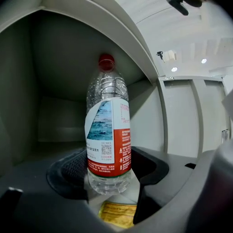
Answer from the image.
> What's farther from the viewpoint: the point at (102, 79) or the point at (75, 92)? Answer in a sentence.
Of the point at (102, 79) and the point at (75, 92), the more remote from the camera is the point at (75, 92).
> Which is the more distant of the bottle seen at (108, 132) and the point at (132, 128)? Answer in a sentence.
Comparing the bottle seen at (108, 132) with the point at (132, 128), the object at greater depth is the point at (132, 128).
> depth from camera for the point at (70, 69)
Answer in a sentence.
Along the camera's viewing axis, the point at (70, 69) is 12.6 cm out.
